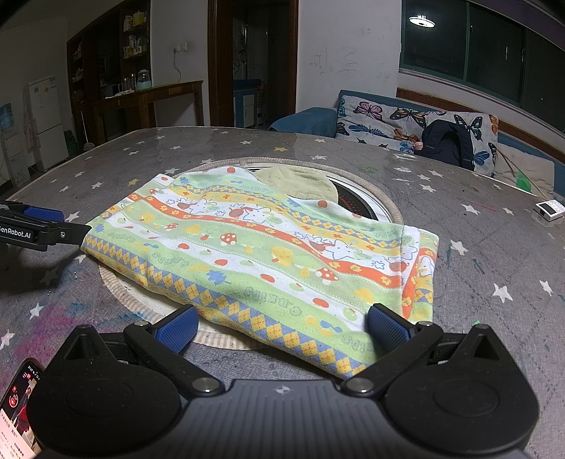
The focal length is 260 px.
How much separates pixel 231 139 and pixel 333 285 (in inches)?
16.78

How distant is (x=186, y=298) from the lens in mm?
152

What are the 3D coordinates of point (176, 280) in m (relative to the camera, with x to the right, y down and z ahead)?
(-0.068, 0.022, 0.155)

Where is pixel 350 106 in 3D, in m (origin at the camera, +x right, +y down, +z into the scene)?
(0.451, -0.937, 1.555)

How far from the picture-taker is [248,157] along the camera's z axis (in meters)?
0.40

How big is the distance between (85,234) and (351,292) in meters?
0.23

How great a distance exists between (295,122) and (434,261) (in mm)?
1240

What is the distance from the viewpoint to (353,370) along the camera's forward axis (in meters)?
0.12

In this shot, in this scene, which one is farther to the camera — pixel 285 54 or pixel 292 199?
pixel 285 54

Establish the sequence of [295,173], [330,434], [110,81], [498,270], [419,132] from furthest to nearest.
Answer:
[110,81], [419,132], [295,173], [498,270], [330,434]

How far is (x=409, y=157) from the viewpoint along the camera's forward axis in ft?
1.49

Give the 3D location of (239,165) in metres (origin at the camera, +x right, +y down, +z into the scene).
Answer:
(-0.065, -0.118, 0.373)

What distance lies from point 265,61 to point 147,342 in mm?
4425

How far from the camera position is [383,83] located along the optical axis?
1556 millimetres

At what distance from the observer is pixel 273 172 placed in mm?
301

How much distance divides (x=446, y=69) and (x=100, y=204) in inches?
109.38

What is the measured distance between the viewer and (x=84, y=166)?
0.42m

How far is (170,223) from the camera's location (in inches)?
8.77

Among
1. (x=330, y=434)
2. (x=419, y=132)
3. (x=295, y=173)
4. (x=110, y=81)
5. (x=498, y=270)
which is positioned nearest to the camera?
(x=330, y=434)

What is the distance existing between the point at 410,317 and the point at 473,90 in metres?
2.49

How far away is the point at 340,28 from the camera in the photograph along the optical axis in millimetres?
1414

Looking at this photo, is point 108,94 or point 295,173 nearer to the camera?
point 295,173

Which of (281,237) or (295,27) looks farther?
(295,27)
